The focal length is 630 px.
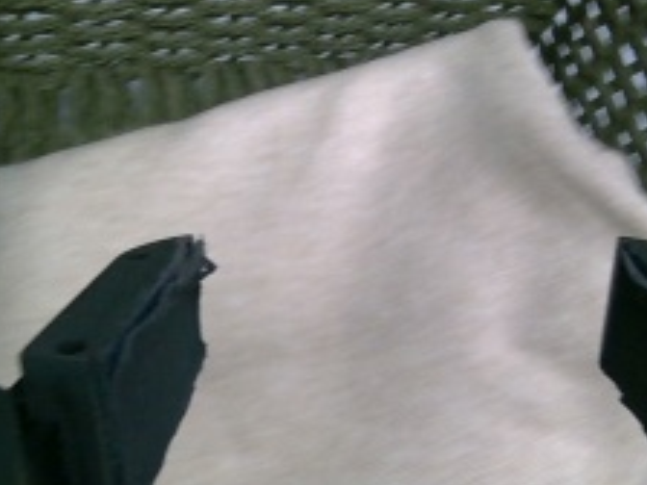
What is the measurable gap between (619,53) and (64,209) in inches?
8.44

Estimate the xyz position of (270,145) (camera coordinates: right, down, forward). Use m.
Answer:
(-0.017, -0.031, 0.204)

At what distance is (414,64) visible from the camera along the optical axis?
0.223m

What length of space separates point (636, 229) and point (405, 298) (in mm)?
67

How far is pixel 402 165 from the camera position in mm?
208

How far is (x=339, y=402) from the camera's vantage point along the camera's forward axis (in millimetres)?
169

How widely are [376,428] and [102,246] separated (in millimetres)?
91

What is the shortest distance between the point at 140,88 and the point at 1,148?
5.7 centimetres

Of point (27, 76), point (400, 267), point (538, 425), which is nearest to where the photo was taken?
point (538, 425)

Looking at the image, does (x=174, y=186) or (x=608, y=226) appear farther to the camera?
(x=174, y=186)

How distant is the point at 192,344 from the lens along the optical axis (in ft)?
0.324

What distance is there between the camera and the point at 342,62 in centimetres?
28.7

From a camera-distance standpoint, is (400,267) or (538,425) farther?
(400,267)

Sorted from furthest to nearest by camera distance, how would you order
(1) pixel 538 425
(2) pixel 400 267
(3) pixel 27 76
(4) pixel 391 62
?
(3) pixel 27 76, (4) pixel 391 62, (2) pixel 400 267, (1) pixel 538 425

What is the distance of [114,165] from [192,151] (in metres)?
0.023

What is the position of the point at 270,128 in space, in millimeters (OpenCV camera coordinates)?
(-17, -37, 207)

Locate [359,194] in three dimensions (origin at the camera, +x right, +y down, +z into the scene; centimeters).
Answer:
(1.2, -1.5, 20.4)

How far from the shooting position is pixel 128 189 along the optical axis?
0.621 ft

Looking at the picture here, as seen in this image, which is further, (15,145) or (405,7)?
(405,7)

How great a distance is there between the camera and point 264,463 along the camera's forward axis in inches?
6.27

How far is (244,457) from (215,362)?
0.027m

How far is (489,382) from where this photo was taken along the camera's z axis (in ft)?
0.553

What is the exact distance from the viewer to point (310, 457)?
16.2 cm
